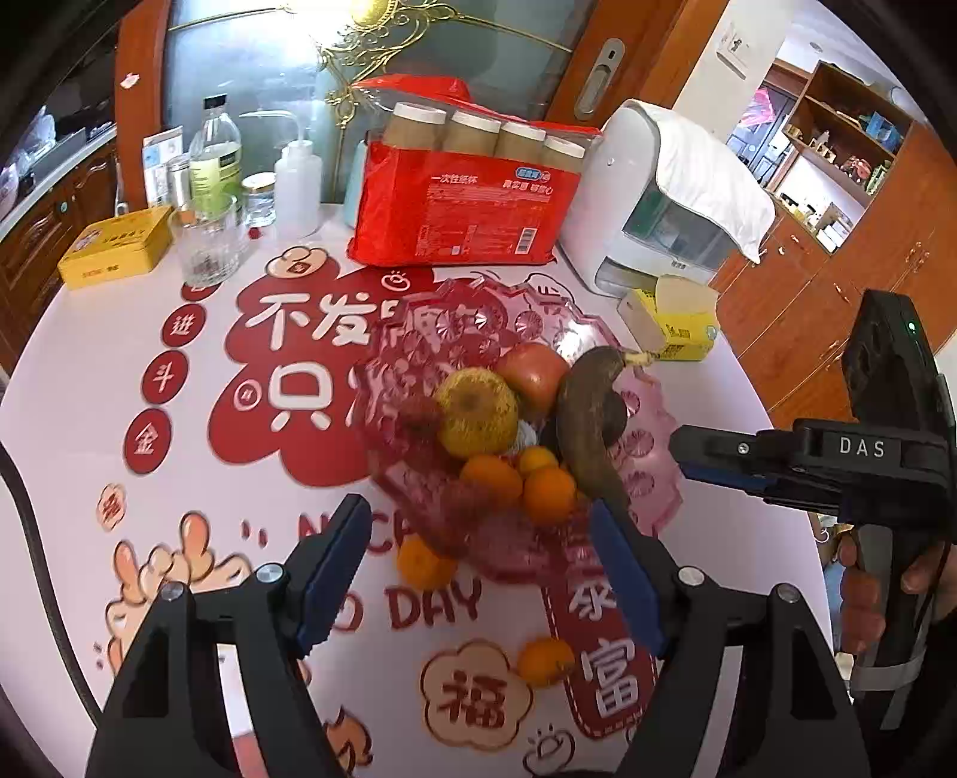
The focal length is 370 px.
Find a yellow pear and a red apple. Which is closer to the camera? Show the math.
Yellow pear: pixel (478, 410), depth ≈ 26.3 cm
Red apple: pixel (532, 372), depth ≈ 30.2 cm
Compare the depths: 26.3 < 30.2
Closer to the camera: yellow pear
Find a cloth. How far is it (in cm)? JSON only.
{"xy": [701, 172], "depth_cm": 32.7}
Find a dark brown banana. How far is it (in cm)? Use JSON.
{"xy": [590, 429], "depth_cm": 25.7}
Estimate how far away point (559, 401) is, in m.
0.272
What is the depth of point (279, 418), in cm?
27.4
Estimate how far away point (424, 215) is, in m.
0.362
